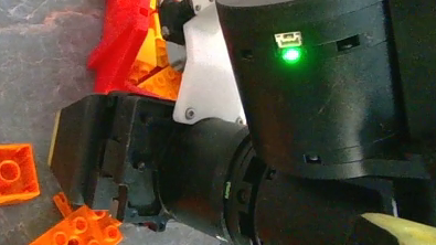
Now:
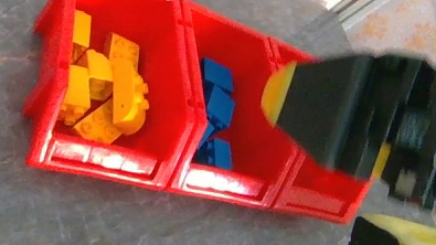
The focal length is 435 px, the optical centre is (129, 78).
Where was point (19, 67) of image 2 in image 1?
[84, 23]
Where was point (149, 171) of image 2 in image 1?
hidden
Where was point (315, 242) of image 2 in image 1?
hidden
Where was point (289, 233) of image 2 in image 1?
hidden
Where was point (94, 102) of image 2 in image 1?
[156, 65]
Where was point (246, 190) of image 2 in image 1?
hidden
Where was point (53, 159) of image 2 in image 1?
hidden
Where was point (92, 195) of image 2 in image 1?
hidden
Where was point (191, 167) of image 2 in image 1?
hidden
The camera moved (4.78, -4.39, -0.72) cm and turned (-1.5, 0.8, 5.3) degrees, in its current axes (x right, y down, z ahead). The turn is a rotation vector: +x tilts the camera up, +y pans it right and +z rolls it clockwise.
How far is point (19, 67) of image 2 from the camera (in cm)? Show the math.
In image 1: (84, 23)
Lens distortion: small
Corrected for the turn = (84, 23) rotated by (1.5, -0.8, -5.3) degrees = (72, 16)
Shift in x = 72 − 19 = 53 px
Pixels from centre = 72 − 129 = -57 px
Depth = (focal length × move right − pixels from centre × move ahead) ÷ shift = (435 × 4.78 − (-57) × (-0.72)) ÷ 53 = (2079.3 − 41.04) ÷ 53 = 2038.26 ÷ 53 = 38.5 cm
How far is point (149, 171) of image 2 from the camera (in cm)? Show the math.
In image 1: hidden, so can't triangulate
Estimated depth ≈ 35.3 cm
